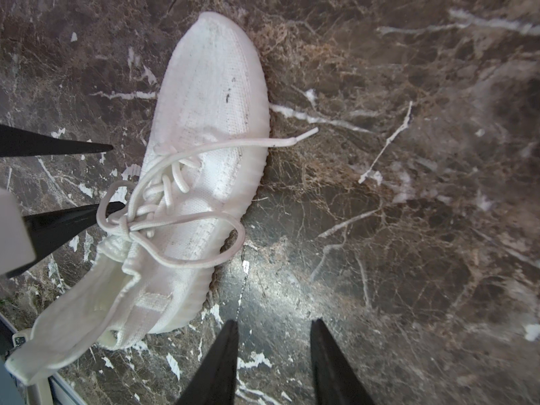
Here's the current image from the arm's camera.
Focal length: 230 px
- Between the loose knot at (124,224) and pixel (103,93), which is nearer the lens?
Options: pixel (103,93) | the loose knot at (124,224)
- the loose knot at (124,224)
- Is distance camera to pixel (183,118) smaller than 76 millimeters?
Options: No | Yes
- No
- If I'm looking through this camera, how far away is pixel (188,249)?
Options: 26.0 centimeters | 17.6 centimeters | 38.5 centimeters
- 17.6 centimeters
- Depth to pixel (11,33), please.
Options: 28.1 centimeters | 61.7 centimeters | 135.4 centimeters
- 28.1 centimeters
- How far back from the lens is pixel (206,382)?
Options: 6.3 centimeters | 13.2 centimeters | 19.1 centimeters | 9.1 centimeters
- 6.3 centimeters
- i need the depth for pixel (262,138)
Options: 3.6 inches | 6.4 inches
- 6.4 inches
